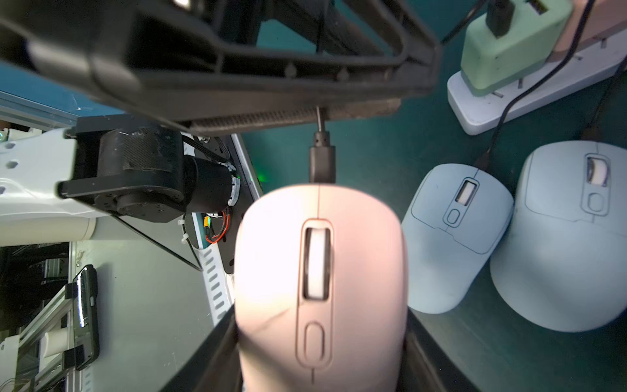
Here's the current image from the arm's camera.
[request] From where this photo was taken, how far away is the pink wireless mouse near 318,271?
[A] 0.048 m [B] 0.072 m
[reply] B
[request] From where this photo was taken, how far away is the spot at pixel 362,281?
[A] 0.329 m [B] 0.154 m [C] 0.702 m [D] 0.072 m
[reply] D
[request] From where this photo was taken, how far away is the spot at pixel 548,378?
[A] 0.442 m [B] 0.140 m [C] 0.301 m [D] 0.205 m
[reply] B
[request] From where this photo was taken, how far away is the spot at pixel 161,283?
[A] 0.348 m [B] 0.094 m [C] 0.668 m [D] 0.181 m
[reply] A
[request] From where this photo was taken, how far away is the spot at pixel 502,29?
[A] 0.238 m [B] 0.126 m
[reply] B
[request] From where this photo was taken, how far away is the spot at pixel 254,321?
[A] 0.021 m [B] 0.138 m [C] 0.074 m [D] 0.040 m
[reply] C
